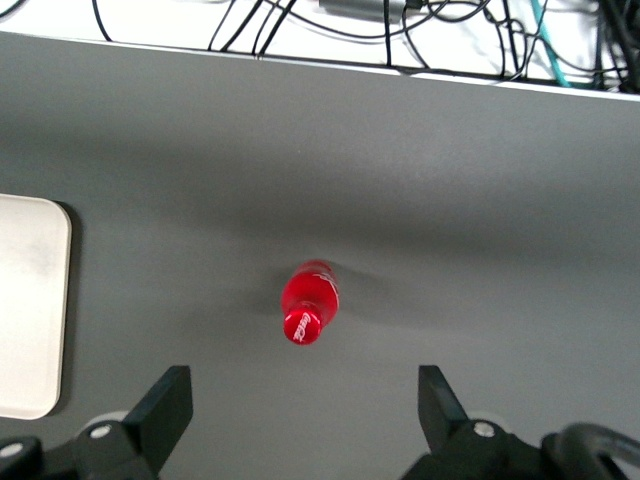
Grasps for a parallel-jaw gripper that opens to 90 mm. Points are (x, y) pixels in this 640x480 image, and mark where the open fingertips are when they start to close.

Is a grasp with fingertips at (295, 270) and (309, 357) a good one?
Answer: Yes

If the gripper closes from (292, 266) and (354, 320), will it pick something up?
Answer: No

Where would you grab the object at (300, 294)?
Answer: [[273, 298], [339, 317]]

